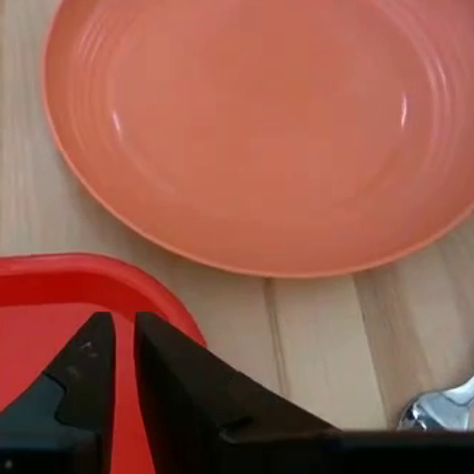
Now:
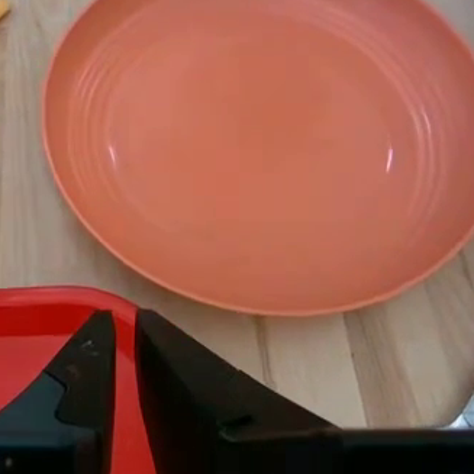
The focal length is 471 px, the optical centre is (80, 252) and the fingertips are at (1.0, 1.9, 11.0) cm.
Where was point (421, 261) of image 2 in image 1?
[434, 220]
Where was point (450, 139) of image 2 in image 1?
[466, 89]
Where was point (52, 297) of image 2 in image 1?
[57, 265]
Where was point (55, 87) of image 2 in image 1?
[55, 51]
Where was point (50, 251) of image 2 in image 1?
[53, 218]
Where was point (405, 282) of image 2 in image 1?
[418, 241]
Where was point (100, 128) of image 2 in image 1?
[103, 93]
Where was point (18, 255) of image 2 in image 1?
[21, 223]
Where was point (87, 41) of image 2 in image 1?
[86, 2]
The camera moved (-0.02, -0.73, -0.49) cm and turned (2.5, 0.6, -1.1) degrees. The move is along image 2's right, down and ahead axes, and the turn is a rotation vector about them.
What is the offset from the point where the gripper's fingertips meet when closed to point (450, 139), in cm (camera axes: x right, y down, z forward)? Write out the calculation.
Same point in image 1: (466, 89)
Lens distortion: small, but there's too little parallax to triangulate reliably
Estimated depth ≈ 26.7 cm
Right of the camera ≈ 21.3 cm
Down from the camera ≈ -6.5 cm
Offset = (right, down, depth) - fingertips = (21.3, -6.5, 26.7) - (1.0, 1.9, 11.0) = (20.3, -8.4, 15.7) cm
Is that point where the fingertips would close? no
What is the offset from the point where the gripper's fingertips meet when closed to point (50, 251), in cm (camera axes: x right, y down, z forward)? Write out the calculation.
Same point in image 1: (53, 218)
Lens distortion: small
Without the rotation = (53, 218) rotated by (-2.5, -0.6, 1.1) degrees = (49, 238)
Disparity in y = 238 - 251 = -13 px
Pixels from centre = 238 - 252 = -14 px
Depth = (focal length · move down - pixels from centre · move ahead) / disparity = (471 · (-0.73) - (-14) · (-0.49)) / (-13) = (-343.83 - 6.86) / (-13) = -350.69 / (-13) = 27.0 cm
Right of the camera = (x - centre x) · depth / focal length = (50 - 80) · 27.0 / 471 = -1.7 cm
Down from the camera = (y - centre y) · depth / focal length = (251 - 252) · 27.0 / 471 = -0.1 cm
Offset = (right, down, depth) - fingertips = (-1.7, -0.1, 27.0) - (1.0, 1.9, 11.0) = (-2.7, -2.0, 16.0) cm
Is that point where the fingertips would close? no
